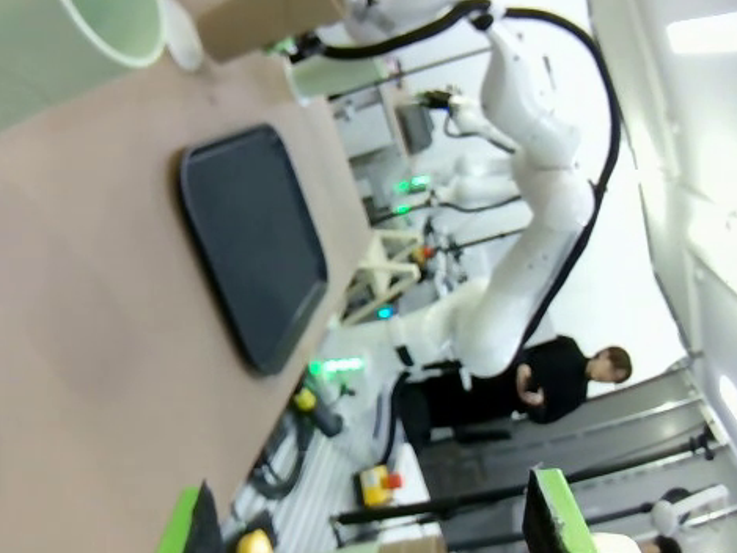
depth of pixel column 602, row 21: 3.52 metres
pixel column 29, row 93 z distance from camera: 0.22 metres
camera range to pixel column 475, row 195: 2.74 metres
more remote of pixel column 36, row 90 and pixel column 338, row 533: pixel column 338, row 533
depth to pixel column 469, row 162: 2.86 metres
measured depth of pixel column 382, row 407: 1.30 metres
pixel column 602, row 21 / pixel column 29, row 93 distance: 4.13 metres
